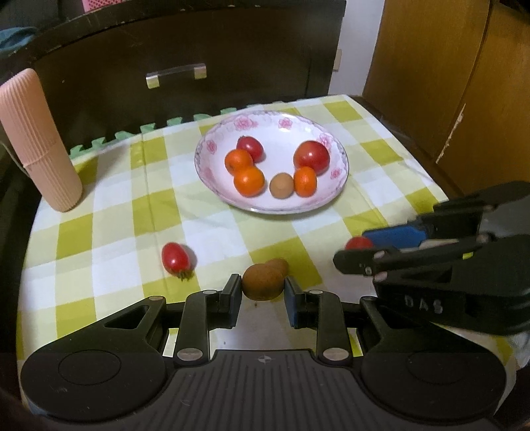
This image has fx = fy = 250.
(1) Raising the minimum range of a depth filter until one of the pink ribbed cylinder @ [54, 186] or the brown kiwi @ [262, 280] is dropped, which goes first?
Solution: the brown kiwi
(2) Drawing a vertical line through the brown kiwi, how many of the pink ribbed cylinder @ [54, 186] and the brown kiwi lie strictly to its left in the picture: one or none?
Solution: one
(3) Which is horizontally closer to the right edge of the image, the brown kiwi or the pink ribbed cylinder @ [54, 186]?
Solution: the brown kiwi
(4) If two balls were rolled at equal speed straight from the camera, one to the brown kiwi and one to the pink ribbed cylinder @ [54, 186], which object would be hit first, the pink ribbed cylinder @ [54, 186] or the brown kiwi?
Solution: the brown kiwi
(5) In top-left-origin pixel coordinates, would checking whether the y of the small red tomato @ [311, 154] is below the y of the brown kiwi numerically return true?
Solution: yes
